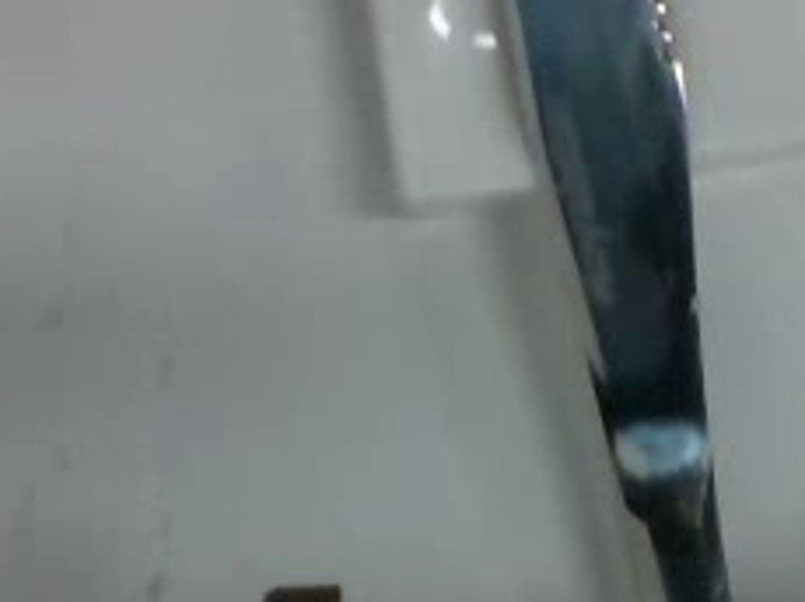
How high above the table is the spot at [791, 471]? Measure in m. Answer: 0.000
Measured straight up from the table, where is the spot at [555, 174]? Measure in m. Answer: 0.015
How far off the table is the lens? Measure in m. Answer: 0.257
